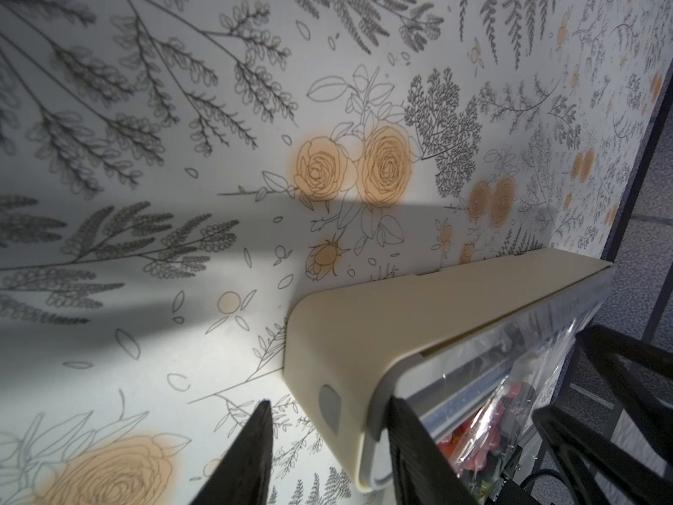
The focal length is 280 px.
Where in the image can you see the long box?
[400,314]

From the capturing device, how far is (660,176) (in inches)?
21.63

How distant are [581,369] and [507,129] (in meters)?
0.669

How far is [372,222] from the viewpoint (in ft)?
0.504

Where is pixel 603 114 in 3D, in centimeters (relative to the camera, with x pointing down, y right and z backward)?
(-15.5, 32.0, -34.9)

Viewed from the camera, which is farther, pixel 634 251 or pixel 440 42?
pixel 634 251

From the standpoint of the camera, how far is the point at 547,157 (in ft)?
0.916

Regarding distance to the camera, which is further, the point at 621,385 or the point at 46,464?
the point at 621,385

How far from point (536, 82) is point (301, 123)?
217 millimetres

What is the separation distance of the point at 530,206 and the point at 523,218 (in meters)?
0.015

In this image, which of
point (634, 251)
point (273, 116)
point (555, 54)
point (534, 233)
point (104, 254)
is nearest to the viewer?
point (104, 254)

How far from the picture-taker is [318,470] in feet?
0.591

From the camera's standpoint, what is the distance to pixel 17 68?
0.066m

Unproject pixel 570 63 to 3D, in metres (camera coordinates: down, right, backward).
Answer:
(-0.156, 0.205, -0.255)

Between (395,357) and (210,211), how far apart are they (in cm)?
8.2

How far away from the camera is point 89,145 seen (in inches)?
3.03

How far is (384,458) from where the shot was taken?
10.2 cm

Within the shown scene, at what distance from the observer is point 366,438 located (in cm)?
9.5
